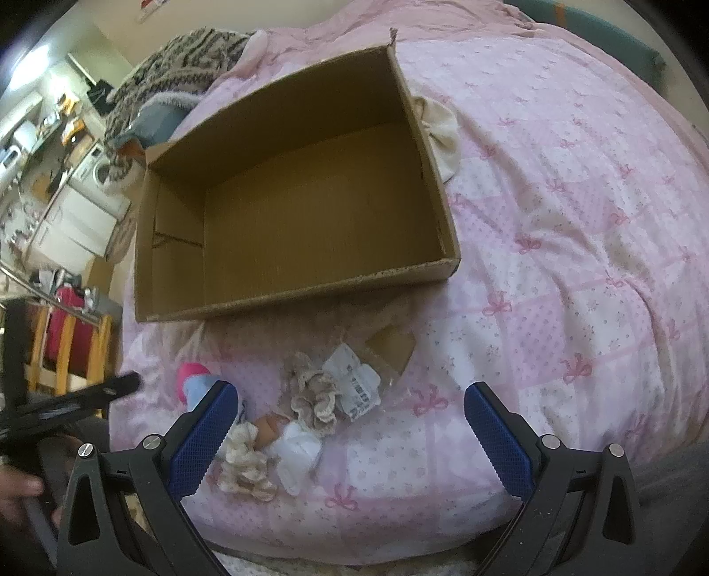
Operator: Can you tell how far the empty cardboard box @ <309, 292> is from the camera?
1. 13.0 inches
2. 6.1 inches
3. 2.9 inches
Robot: 2
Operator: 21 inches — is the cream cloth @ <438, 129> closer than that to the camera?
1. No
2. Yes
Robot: 2
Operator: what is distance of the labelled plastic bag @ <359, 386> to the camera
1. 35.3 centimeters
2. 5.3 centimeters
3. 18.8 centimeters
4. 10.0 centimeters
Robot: 3
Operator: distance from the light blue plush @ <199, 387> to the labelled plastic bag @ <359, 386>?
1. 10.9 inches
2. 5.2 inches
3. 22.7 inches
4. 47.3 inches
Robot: 2
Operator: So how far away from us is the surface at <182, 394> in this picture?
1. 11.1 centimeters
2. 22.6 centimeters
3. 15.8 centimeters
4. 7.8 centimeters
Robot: 2
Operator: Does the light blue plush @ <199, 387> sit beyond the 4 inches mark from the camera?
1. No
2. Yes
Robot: 2
